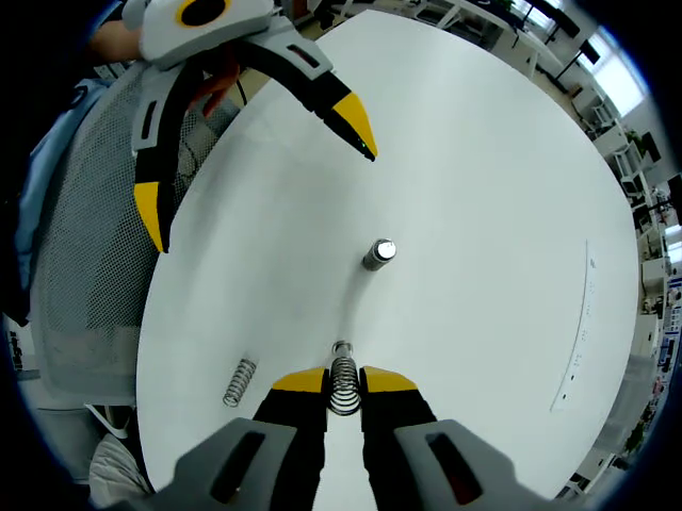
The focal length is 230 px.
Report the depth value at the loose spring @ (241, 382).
It's 16.7 centimetres away.
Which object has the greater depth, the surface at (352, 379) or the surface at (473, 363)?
I'd go with the surface at (473, 363).
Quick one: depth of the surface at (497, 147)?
Its depth is about 22.7 centimetres.
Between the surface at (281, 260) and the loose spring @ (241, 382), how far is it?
That's roughly 12.0 centimetres.
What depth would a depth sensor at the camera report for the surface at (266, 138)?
The surface at (266, 138) sits about 21.2 centimetres away.
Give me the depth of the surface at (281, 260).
It's 19.5 centimetres away.
